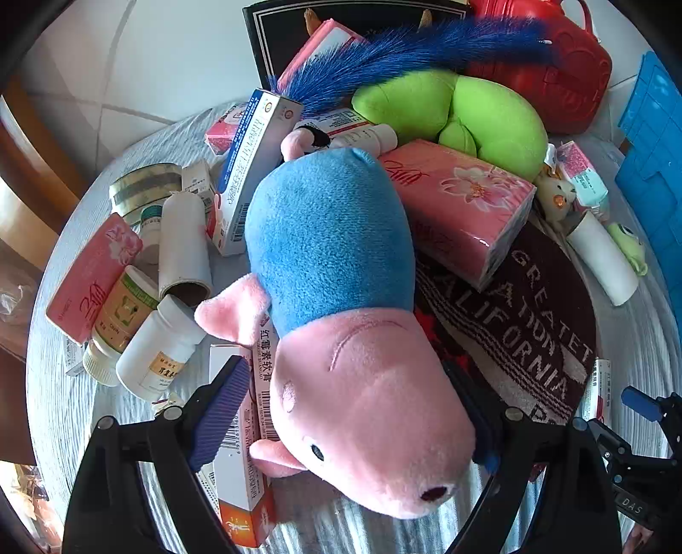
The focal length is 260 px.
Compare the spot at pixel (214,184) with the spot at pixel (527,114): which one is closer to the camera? The spot at pixel (527,114).
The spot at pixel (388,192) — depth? ~4.1 inches.
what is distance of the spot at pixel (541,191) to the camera ~6.8 inches.
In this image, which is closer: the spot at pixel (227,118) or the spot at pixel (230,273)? The spot at pixel (230,273).
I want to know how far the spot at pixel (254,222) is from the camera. ~4.3 inches.
